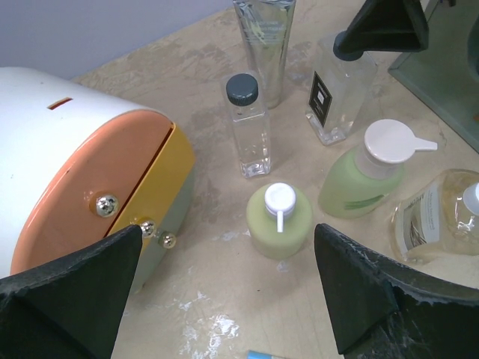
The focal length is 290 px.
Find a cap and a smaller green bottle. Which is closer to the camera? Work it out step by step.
Cap: pixel (242, 86), depth: about 31.9 cm
Smaller green bottle: pixel (278, 209), depth: about 27.6 cm
Compare the depths: 27.6 < 31.9
Closer to the camera: smaller green bottle
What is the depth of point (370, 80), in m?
0.35
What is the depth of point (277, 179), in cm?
46.7
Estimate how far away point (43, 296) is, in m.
0.07
